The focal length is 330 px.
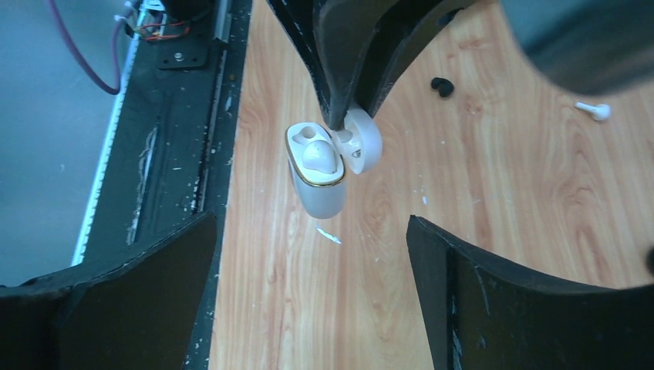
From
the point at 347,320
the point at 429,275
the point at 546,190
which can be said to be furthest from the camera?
the point at 546,190

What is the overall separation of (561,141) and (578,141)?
0.053ft

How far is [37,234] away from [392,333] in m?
0.40

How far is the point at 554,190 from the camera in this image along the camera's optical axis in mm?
331

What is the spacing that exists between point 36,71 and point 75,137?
0.14 meters

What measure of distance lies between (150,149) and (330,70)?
349 millimetres

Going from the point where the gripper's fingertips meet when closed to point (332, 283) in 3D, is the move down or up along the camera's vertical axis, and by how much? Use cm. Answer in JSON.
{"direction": "down", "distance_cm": 8.0}

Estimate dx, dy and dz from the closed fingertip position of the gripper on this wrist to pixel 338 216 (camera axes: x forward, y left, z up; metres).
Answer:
(0.197, -0.021, -0.017)

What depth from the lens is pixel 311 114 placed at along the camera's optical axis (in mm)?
390

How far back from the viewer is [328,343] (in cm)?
30.6

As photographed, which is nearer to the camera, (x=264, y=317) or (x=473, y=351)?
(x=473, y=351)

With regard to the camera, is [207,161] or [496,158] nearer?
[496,158]

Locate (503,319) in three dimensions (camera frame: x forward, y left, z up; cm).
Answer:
(6.9, -3.8, -2.9)

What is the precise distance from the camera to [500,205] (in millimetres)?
332

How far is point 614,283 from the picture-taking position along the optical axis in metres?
0.30

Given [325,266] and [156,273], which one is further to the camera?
[325,266]

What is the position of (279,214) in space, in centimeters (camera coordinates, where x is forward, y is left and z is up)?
(35.3, 4.7, -3.4)

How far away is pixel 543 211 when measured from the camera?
1.068ft

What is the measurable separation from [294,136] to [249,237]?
0.677 feet

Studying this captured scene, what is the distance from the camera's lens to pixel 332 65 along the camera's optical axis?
0.363ft

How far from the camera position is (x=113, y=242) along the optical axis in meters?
0.36

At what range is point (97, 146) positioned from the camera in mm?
404

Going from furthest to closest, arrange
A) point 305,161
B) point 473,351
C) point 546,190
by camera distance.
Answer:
point 546,190 → point 305,161 → point 473,351

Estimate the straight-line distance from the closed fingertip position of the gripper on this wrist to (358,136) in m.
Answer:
0.04

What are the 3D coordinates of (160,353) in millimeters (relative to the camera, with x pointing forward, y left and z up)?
(100, 50, -52)

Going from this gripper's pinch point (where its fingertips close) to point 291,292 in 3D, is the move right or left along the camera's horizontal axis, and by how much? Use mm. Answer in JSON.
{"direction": "left", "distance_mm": 25}

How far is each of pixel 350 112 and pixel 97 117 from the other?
1.332 feet
